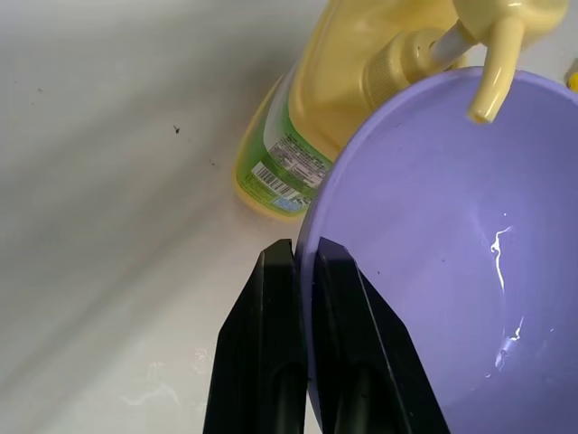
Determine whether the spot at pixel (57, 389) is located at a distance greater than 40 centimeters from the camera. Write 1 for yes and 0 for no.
0

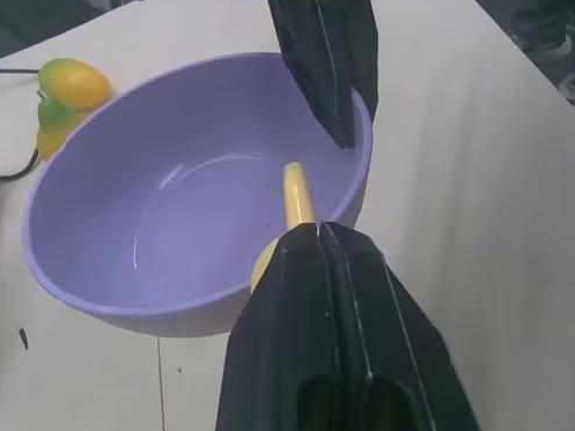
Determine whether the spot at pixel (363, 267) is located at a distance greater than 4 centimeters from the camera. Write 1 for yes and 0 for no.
1

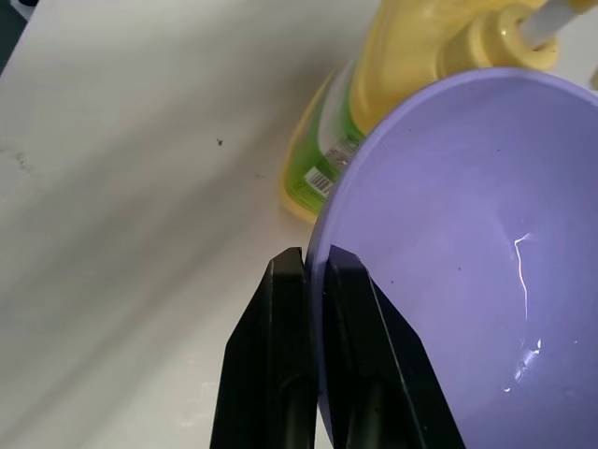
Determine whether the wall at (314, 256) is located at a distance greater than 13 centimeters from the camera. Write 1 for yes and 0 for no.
0

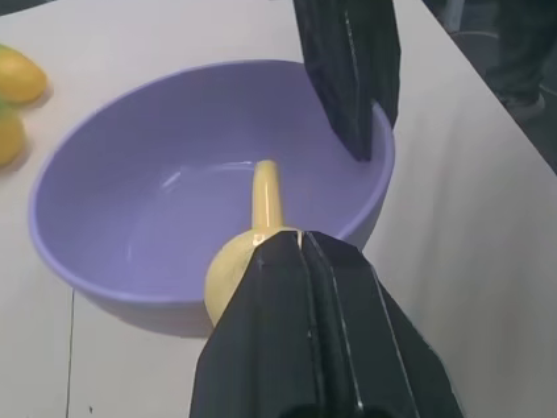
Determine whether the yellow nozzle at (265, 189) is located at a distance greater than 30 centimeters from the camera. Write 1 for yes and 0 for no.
0

